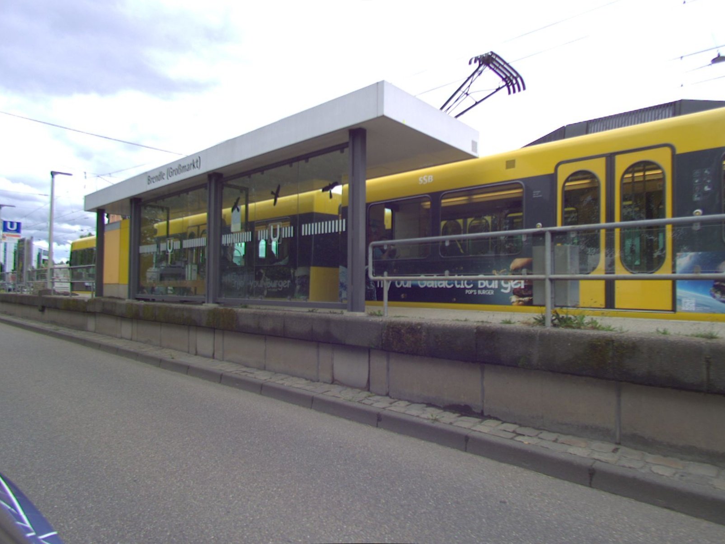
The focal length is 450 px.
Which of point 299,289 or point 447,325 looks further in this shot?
point 299,289

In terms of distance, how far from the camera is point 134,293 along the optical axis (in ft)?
34.4

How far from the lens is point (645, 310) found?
557 centimetres

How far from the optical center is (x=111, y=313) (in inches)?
421

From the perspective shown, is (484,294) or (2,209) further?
(2,209)

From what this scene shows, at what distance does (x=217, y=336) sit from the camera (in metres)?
7.65

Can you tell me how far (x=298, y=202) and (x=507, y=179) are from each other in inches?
198

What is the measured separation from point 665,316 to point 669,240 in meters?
0.90

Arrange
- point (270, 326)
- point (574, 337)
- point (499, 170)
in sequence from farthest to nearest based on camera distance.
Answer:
point (499, 170)
point (270, 326)
point (574, 337)

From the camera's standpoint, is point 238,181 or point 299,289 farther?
point 299,289

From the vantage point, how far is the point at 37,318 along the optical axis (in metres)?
15.7

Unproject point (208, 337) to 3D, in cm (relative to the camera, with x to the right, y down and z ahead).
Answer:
(-263, 109, 778)

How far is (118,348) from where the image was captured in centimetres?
941

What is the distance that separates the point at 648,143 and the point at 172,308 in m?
8.10

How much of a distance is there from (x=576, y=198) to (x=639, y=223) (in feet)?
1.80

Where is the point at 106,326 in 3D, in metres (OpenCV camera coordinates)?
(-6.26, 1.30, 11.17)

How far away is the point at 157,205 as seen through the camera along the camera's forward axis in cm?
1111

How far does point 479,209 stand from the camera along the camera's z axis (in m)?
9.88

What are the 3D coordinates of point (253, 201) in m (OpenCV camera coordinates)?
(-2.56, -1.62, 10.71)

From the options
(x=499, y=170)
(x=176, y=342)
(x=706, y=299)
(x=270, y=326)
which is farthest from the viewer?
(x=176, y=342)

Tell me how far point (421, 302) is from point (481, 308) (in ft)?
3.72

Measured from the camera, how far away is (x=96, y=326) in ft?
38.2

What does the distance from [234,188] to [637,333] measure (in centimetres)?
706
